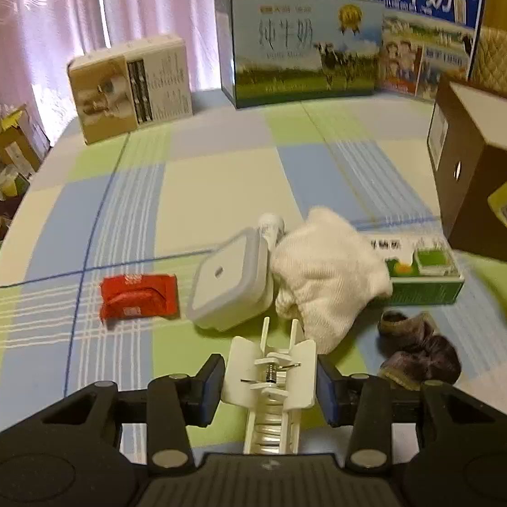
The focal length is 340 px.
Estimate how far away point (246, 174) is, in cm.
38.5
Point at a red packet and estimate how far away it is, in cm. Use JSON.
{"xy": [138, 297], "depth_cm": 24.7}
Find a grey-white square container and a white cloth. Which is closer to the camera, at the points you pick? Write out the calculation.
Grey-white square container: at (230, 281), depth ≈ 22.2 cm
White cloth: at (326, 272), depth ≈ 20.1 cm
Depths: 20.1 < 22.2
Answer: white cloth
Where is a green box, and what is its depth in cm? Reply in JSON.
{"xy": [420, 276], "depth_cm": 24.4}
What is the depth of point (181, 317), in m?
0.257
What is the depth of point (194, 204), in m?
0.349
